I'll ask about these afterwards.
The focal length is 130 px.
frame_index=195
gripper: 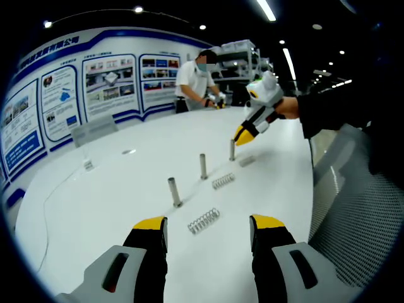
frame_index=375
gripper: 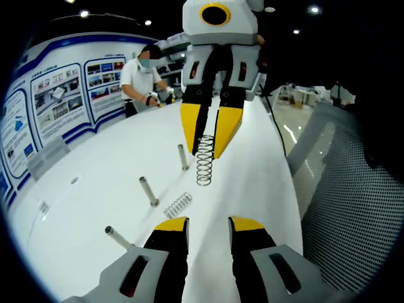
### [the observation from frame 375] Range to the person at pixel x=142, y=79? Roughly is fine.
Looks like 43 in.

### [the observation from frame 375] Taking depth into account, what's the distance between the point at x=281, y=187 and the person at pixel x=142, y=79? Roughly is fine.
Around 56 in, point to point.

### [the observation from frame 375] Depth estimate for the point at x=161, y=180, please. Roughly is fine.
It's about 10 in away.

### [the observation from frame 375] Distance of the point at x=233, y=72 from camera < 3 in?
no

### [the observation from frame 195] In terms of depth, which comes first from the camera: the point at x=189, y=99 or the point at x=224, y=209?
The point at x=224, y=209.

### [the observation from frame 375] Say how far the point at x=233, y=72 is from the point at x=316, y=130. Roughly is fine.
It's about 9 in.

